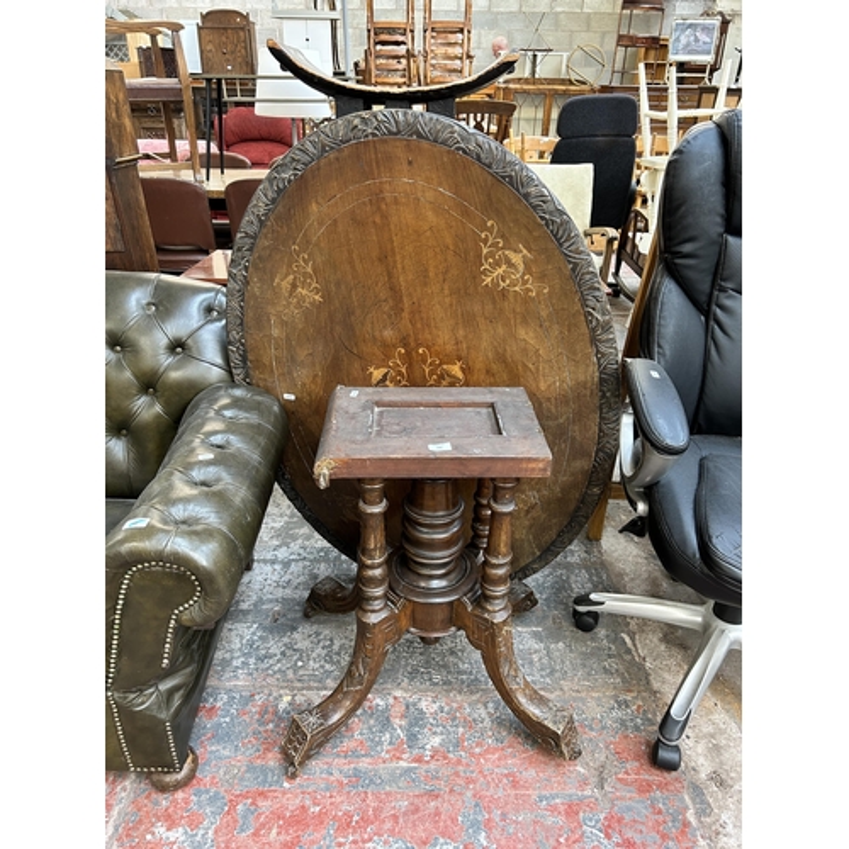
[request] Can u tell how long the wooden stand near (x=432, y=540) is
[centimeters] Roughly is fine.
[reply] Approximately 75 centimeters
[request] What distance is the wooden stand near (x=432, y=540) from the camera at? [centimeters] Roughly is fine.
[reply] Approximately 152 centimeters
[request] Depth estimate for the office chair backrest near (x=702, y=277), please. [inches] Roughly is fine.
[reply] Approximately 64 inches
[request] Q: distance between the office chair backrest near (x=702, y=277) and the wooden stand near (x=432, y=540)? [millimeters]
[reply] Approximately 753 millimeters
